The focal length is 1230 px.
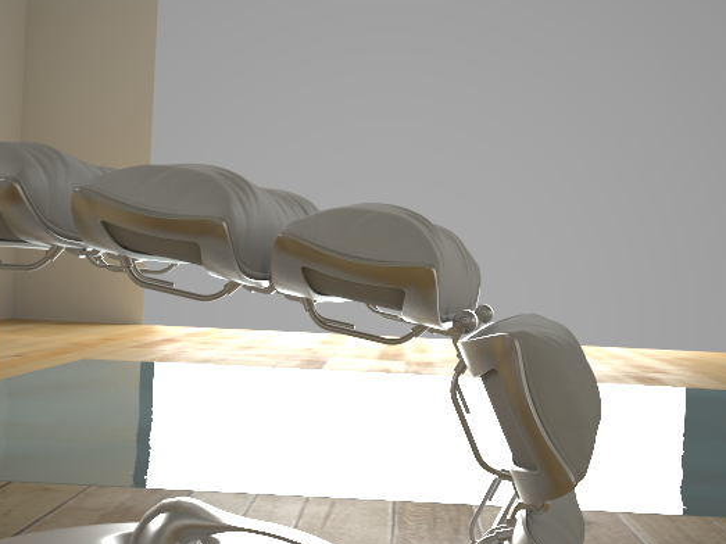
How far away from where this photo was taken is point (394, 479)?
6.69 ft

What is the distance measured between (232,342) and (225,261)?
4.79 m

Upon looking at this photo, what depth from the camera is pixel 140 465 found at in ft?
6.78

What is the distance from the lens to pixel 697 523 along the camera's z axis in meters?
1.77

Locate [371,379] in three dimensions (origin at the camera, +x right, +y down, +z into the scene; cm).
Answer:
(3, 35, 398)

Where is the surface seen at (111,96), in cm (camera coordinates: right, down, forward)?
(-141, -99, 695)

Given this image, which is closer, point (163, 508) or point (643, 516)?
point (163, 508)

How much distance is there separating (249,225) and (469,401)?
8.14 ft

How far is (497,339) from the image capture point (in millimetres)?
883

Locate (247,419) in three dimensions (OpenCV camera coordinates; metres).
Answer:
(-0.26, 0.33, 2.76)

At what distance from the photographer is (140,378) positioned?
3.66 m

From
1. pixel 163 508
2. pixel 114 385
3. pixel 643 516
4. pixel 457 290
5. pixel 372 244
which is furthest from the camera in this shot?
pixel 114 385

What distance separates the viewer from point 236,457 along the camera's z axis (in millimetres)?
2204

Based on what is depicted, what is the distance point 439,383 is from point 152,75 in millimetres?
3635

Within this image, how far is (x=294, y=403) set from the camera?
124 inches

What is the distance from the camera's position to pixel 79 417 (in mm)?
2679

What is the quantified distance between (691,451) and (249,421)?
3.14 ft

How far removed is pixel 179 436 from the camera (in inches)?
96.1

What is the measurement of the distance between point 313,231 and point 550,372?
0.20 metres

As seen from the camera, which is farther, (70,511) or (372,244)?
(70,511)

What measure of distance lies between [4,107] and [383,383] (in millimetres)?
3686

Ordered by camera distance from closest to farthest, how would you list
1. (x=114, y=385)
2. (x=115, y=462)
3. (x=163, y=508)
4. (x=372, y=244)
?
(x=372, y=244)
(x=163, y=508)
(x=115, y=462)
(x=114, y=385)

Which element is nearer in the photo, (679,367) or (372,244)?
(372,244)
